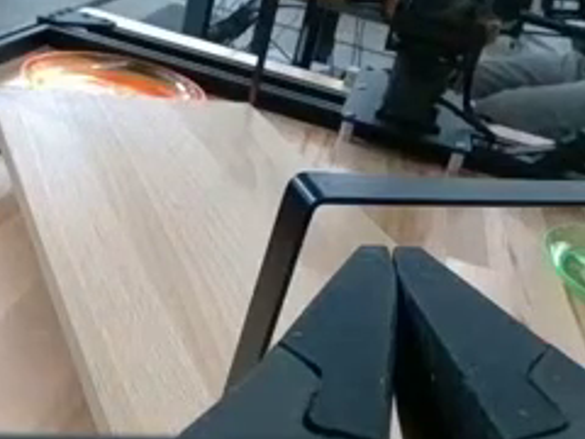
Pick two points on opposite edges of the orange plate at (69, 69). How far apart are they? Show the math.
True size ~ 15.8 cm
Opposite edges: (23, 65), (195, 82)
Size in the image = sqrt((195 - 23)**2 + (82 - 65)**2) = 173 px
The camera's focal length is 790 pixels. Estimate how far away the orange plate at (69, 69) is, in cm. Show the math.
Depth = focal length * true size / size in the image = 790 * 15.8 / 173 = 72.2 cm
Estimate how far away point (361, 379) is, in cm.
6.7
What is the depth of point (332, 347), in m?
0.07
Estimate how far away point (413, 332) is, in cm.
8.4
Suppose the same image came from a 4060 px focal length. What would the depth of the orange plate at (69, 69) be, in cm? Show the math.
Depth = focal length * true size / size in the image = 4060 * 15.8 / 173 = 370.8 cm
